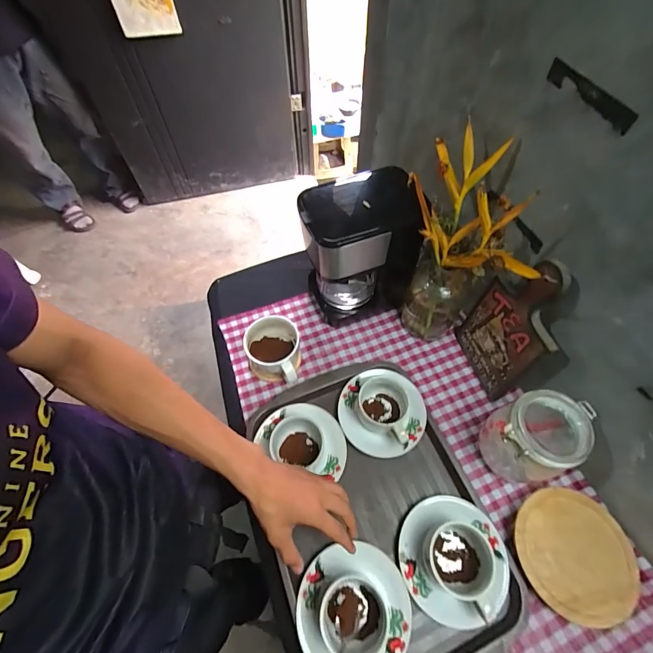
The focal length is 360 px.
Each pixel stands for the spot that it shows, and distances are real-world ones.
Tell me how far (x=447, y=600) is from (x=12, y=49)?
1.694 metres

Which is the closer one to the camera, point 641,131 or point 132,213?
point 641,131

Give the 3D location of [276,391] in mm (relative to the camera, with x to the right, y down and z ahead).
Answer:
(-90, 112, 653)

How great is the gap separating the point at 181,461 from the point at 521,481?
0.488 meters

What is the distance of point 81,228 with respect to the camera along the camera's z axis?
1607 mm

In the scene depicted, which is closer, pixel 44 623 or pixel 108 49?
pixel 44 623

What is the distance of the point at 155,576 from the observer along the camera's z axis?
1.127 ft

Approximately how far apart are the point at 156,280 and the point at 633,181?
62.92 inches

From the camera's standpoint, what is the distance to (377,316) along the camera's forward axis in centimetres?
72.5

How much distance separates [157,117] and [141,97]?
0.082 m

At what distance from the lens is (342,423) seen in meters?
0.611

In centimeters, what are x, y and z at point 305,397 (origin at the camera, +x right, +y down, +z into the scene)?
(-3.5, 12.0, 63.3)

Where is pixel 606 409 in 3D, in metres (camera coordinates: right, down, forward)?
(0.368, 0.106, 0.467)

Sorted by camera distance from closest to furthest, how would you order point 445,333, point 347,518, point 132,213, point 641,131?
1. point 641,131
2. point 347,518
3. point 445,333
4. point 132,213

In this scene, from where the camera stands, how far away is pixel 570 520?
1.671 feet

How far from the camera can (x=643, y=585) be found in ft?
1.610

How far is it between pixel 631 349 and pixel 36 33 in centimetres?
163.9

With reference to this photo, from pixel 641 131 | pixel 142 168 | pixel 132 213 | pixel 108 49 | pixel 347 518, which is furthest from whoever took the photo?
pixel 132 213

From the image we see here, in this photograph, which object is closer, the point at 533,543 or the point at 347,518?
the point at 347,518

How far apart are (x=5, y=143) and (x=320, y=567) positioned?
5.305ft

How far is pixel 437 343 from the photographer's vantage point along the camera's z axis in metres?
0.694

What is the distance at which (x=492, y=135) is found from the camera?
0.505 m

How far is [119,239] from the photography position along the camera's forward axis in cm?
159.3
